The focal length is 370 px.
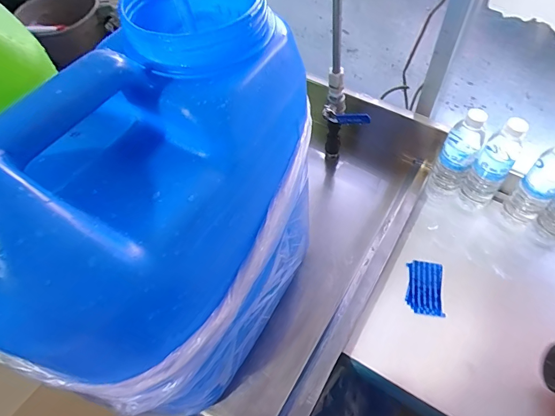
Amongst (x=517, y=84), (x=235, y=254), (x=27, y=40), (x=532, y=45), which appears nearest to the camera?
(x=235, y=254)

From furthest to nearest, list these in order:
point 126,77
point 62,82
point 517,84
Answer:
point 517,84 > point 126,77 > point 62,82

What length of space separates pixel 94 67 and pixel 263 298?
0.950ft

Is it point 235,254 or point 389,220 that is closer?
point 235,254

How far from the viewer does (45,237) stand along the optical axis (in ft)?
0.712

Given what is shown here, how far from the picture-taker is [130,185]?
0.923ft

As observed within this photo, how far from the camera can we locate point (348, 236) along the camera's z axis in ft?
3.003

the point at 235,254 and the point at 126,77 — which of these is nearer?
the point at 126,77

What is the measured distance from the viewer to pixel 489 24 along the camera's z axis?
517mm

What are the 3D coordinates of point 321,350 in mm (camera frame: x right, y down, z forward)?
(68, 210, 545)

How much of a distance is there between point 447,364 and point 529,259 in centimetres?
27.2

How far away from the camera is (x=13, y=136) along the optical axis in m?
0.234

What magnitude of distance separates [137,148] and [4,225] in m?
0.111

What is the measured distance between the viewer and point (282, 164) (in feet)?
1.150

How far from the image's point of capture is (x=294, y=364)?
1.795ft

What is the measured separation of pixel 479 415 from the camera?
1.622 feet

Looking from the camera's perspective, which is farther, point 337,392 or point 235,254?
point 337,392

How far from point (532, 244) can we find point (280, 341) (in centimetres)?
51.3

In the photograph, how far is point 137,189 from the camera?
280 mm

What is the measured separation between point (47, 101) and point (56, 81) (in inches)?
0.66

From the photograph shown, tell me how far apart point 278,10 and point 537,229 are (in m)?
0.661

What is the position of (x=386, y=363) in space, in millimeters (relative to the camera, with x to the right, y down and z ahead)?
(172, 241, 562)

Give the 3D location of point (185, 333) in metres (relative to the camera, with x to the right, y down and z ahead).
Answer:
(-0.075, 0.107, 0.328)
